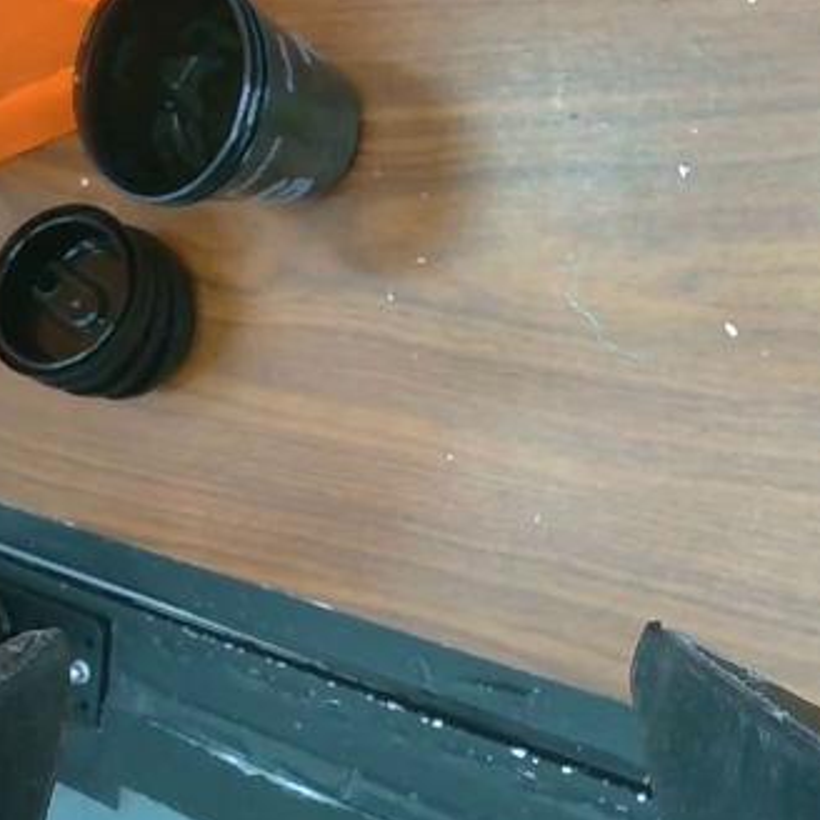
Query: In the real world, how wide is the dark cup seen at x=201, y=101? Report lengths in millimetres.
Result: 108
Query: How far does the camera sit from the dark cup seen at x=201, y=101? Report lengths in millimetres.
Result: 430
